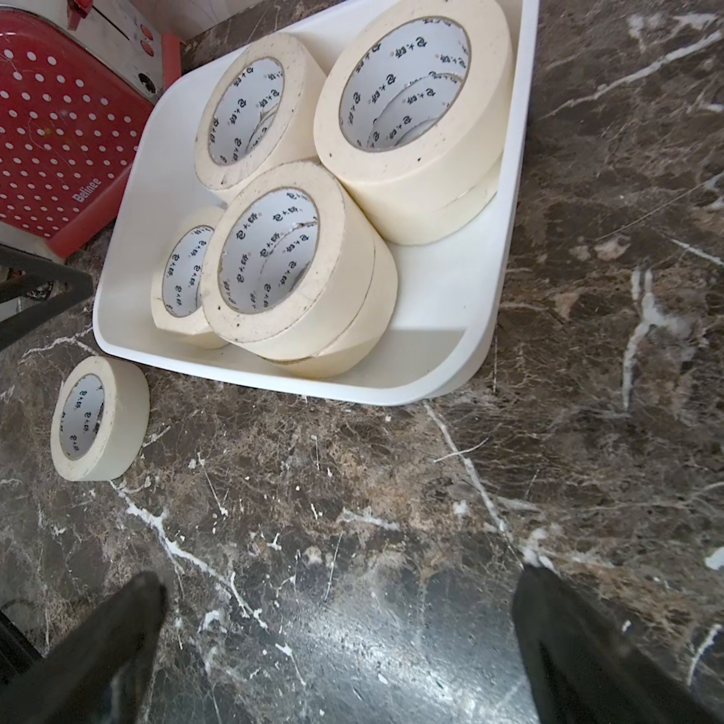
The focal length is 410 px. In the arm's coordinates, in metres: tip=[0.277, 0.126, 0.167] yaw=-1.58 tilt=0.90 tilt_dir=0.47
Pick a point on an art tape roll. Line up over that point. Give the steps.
Art tape roll: at (274, 142)
Spot straight below the gripper: (488, 536)
Offset right in the image: about -0.096 m
Offset up in the image: about 0.228 m
Image right, in the arm's axes = (cos(yaw), sin(yaw)) = (cos(-1.58), sin(-1.58)) = (-0.009, -1.000)
Image up, in the arm's axes = (-sin(yaw), cos(yaw)) = (1.000, -0.009)
Move = offset right * image right + offset up * image up = -0.096 * (-0.009, -1.000) + 0.228 * (1.000, -0.009) = (0.229, 0.094) m
Goal = tip + move = (0.277, 0.126) + (0.229, 0.094) = (0.506, 0.220) m
Distance to move = sqrt(0.229^2 + 0.094^2) = 0.248 m
Lined up to begin with (within 0.02 m)? 0.248 >= 0.02, so no
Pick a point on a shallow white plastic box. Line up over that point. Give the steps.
Shallow white plastic box: at (431, 350)
Spot straight below the gripper: (488, 536)
Offset right in the image: about -0.024 m
Offset up in the image: about 0.104 m
Image right, in the arm's axes = (cos(yaw), sin(yaw)) = (cos(-1.58), sin(-1.58)) = (-0.009, -1.000)
Image up, in the arm's axes = (-sin(yaw), cos(yaw)) = (1.000, -0.009)
Move = offset right * image right + offset up * image up = -0.024 * (-0.009, -1.000) + 0.104 * (1.000, -0.009) = (0.104, 0.023) m
Goal = tip + move = (0.277, 0.126) + (0.104, 0.023) = (0.381, 0.149) m
Distance to move = sqrt(0.104^2 + 0.023^2) = 0.107 m
Lined up to begin with (within 0.02 m)? 0.107 >= 0.02, so no
